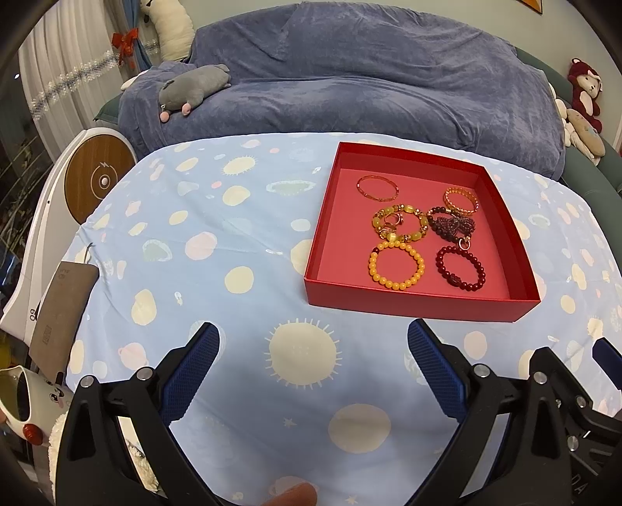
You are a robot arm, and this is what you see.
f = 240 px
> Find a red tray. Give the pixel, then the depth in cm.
x=420, y=308, 19.4 centimeters
